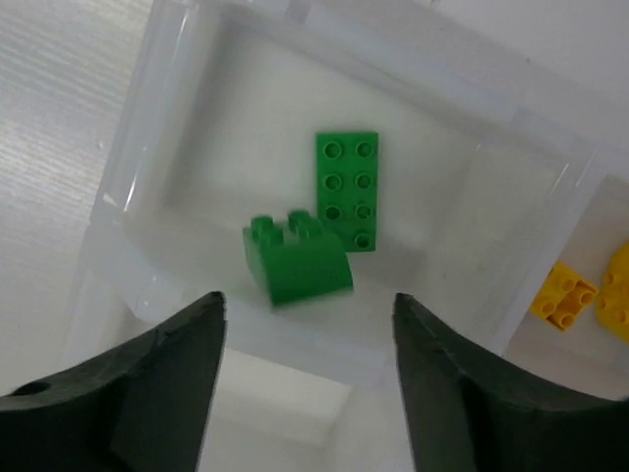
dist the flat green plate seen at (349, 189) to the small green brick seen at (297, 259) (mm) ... 81
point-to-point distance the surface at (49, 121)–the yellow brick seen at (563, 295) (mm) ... 284
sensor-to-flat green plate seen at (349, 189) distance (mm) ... 243
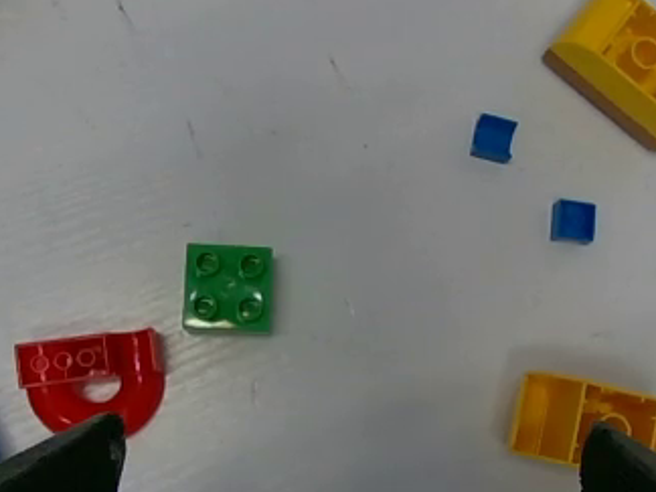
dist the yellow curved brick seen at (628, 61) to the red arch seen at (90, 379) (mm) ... 240
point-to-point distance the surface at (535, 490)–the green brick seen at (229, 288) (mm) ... 146
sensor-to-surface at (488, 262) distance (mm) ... 324
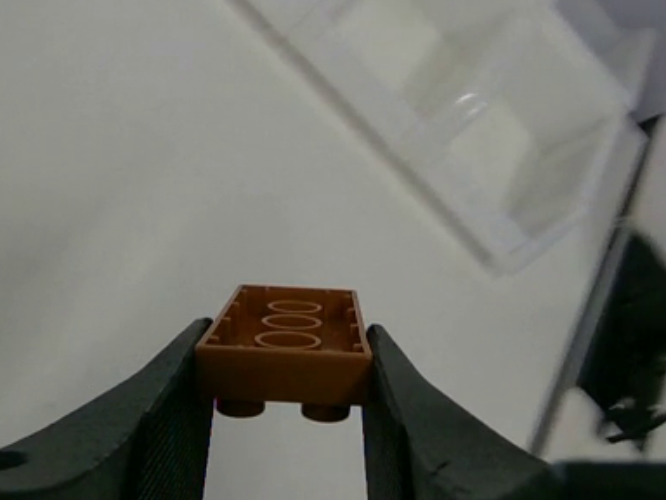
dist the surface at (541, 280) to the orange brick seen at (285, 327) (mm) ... 465
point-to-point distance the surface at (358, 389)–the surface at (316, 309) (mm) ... 42
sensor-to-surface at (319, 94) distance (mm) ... 497
